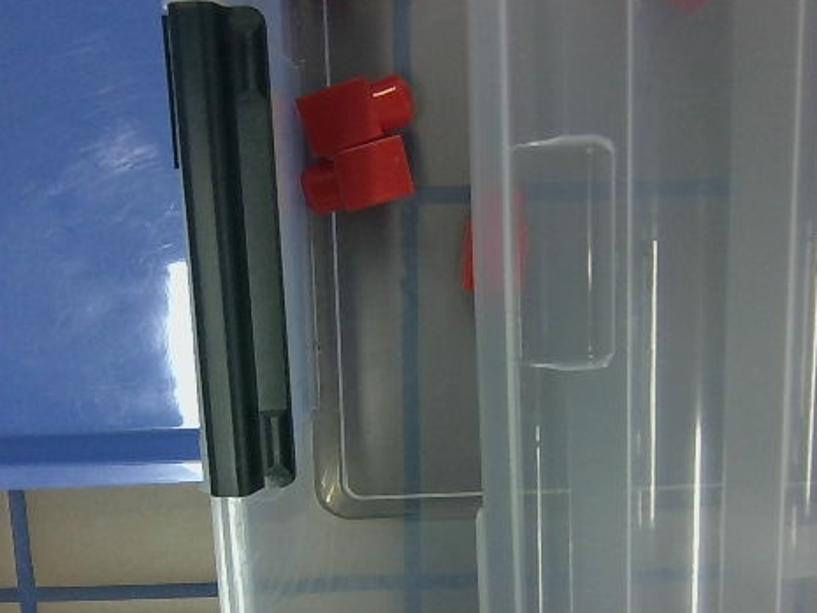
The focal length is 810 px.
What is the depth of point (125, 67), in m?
0.45
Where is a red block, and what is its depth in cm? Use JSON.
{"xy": [369, 174], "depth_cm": 42.1}
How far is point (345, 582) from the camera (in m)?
0.51
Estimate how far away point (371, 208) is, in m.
0.46
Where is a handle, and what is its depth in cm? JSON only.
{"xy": [213, 43], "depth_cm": 28.0}
